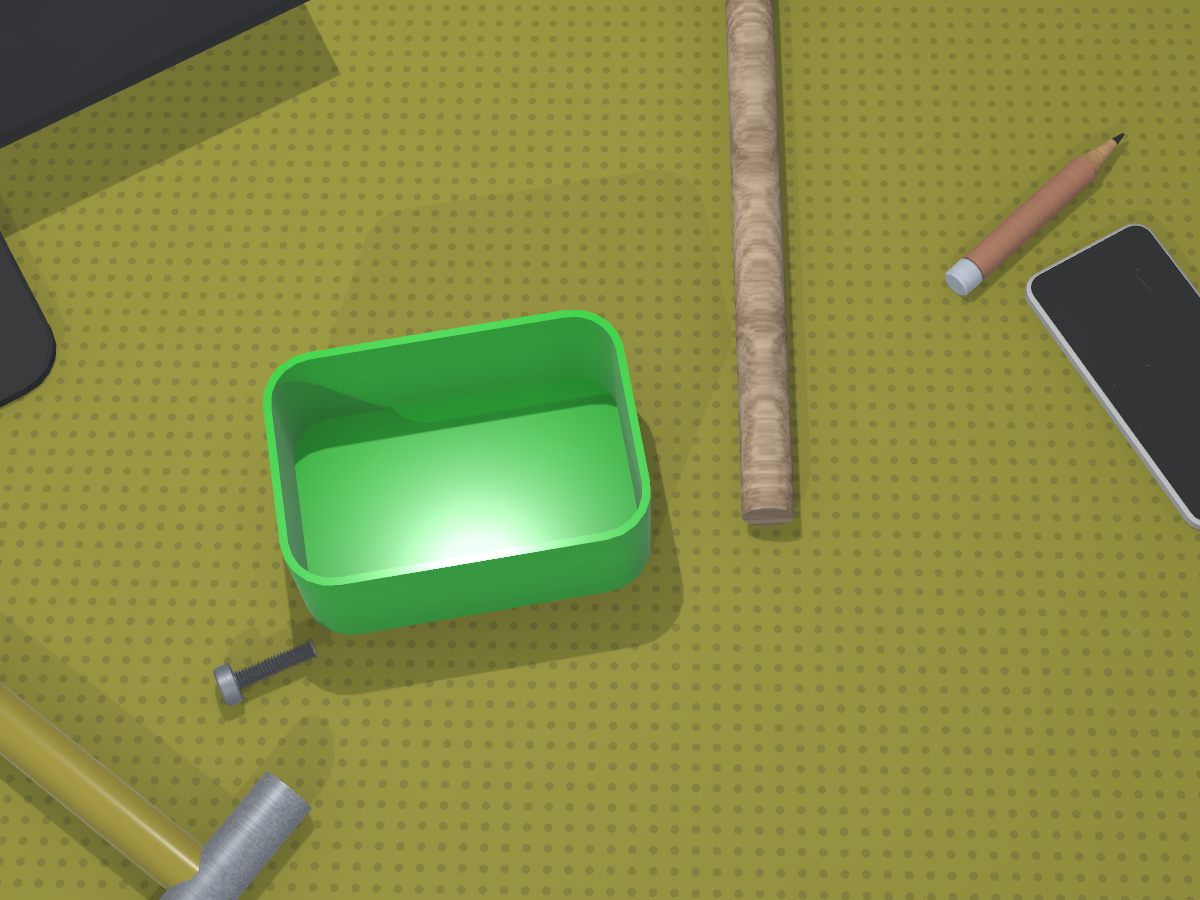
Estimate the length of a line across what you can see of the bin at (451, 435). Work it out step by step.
Physical span ≈ 13.4 cm
Edges: (434, 331), (481, 612)
Span in the image = sqrt((481 - 434)^2 + (612 - 331)^2) = 285 px
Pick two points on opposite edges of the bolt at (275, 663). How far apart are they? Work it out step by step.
Physical span ≈ 4.7 cm
Edges: (219, 688), (313, 647)
Span in the image = sqrt((313 - 219)^2 + (688 - 647)^2) = 103 px
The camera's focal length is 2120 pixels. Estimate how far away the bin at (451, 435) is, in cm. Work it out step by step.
Depth = focal length * physical span / span in the image = 2120 * 13.4 / 285 = 99.7 cm
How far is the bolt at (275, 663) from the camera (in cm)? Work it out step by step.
Depth = focal length * physical span / span in the image = 2120 * 4.7 / 103 = 96.7 cm
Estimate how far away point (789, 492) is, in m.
1.00
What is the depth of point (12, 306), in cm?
106.3
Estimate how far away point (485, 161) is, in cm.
110.0
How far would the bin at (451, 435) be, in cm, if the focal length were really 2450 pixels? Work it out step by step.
Depth = focal length * physical span / span in the image = 2450 * 13.4 / 285 = 115.2 cm
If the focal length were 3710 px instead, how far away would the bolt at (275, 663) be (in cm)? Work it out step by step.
Depth = focal length * physical span / span in the image = 3710 * 4.7 / 103 = 169.3 cm
